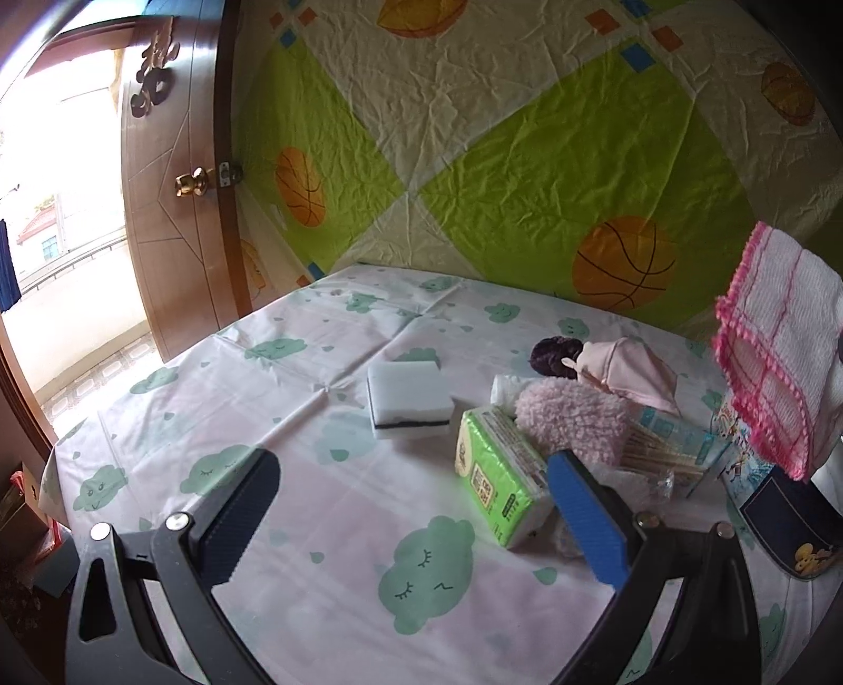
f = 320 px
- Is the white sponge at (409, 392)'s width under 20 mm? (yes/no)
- no
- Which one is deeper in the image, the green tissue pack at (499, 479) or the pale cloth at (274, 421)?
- the pale cloth
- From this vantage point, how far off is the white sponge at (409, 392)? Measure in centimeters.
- about 22.1 cm
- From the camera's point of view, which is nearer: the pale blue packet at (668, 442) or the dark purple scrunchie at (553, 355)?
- the pale blue packet
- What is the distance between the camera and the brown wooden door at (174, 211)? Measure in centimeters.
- about 60.2 cm
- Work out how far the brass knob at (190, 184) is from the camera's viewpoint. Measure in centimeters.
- about 48.9 cm
